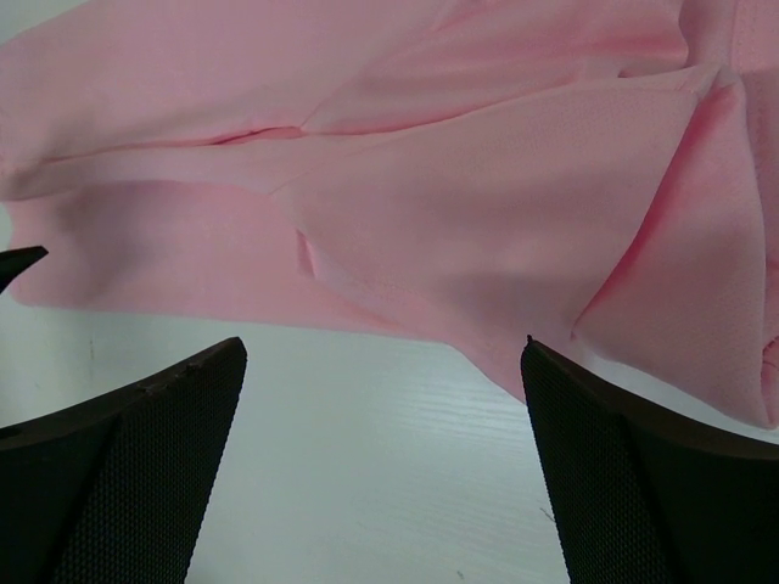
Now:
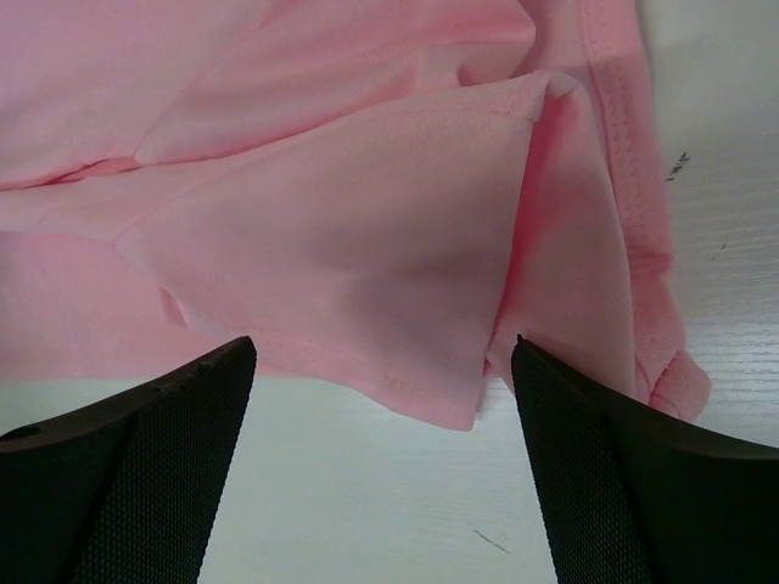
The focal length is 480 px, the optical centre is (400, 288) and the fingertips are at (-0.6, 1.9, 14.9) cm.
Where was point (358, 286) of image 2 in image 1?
[479, 253]
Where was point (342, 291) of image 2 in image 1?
[464, 256]
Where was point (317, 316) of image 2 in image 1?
[436, 278]
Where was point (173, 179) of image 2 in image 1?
[332, 145]
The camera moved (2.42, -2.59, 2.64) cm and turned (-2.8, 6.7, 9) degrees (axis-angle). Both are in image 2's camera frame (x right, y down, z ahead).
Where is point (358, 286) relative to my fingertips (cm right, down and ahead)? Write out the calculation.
Same point in image 1: (479, 253)
Lens distortion: small
Corrected for the turn = (479, 253) rotated by (2.8, -6.7, -9) degrees = (414, 222)
Parallax in y = 222 − 286 = -64 px
Pixels from centre = 222 − 288 = -66 px
Depth = (focal length × move down − pixels from centre × move ahead) / parallax = (480 × (-2.59) − (-66) × 2.64) / (-64) = (-1243.2 − (-174.24)) / (-64) = -1068.96 / (-64) = 16.7 cm
Right of the camera = (x − centre x) × depth / focal length = (358 − 400) × 16.7 / 480 = -1.5 cm
Down from the camera = (y − centre y) × depth / focal length = (286 − 288) × 16.7 / 480 = -0.1 cm
Offset = (right, down, depth) − fingertips = (-1.5, -0.1, 16.7) − (-0.6, 1.9, 14.9) = (-0.9, -2.0, 1.8) cm
Would the fingertips close on that exact spot? no
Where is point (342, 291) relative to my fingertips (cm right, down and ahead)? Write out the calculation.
Same point in image 1: (464, 256)
Lens distortion: small
Corrected for the turn = (464, 256) rotated by (2.8, -6.7, -9) degrees = (400, 228)
Parallax in y = 228 − 291 = -63 px
Pixels from centre = 228 − 288 = -60 px
Depth = (focal length × move down − pixels from centre × move ahead) / parallax = (480 × (-2.59) − (-60) × 2.64) / (-63) = (-1243.2 − (-158.4)) / (-63) = -1084.8 / (-63) = 17.2 cm
Right of the camera = (x − centre x) × depth / focal length = (342 − 400) × 17.2 / 480 = -2.1 cm
Down from the camera = (y − centre y) × depth / focal length = (291 − 288) × 17.2 / 480 = 0.1 cm
Offset = (right, down, depth) − fingertips = (-2.1, 0.1, 17.2) − (-0.6, 1.9, 14.9) = (-1.5, -1.8, 2.3) cm
Would the fingertips close on that exact spot? no
